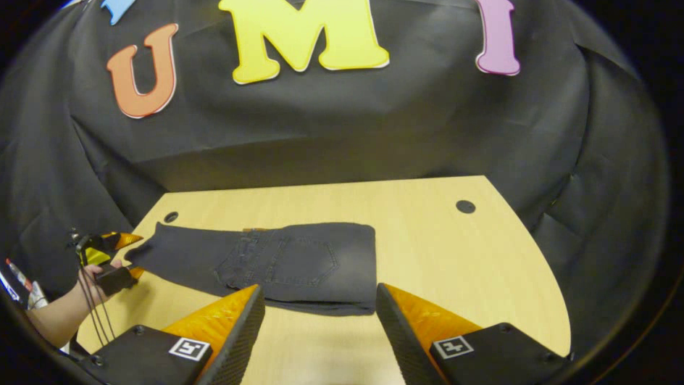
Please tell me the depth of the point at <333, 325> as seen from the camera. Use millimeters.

Roughly 358 millimeters

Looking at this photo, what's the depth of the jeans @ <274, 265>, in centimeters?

Roughly 44.5 centimeters

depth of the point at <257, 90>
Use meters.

Roughly 0.549 meters

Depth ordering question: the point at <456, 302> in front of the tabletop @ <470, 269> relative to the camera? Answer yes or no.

Yes

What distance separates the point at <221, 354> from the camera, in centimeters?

Roughly 6.5 centimeters

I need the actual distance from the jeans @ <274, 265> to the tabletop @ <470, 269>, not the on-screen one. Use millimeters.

Roughly 408 millimeters

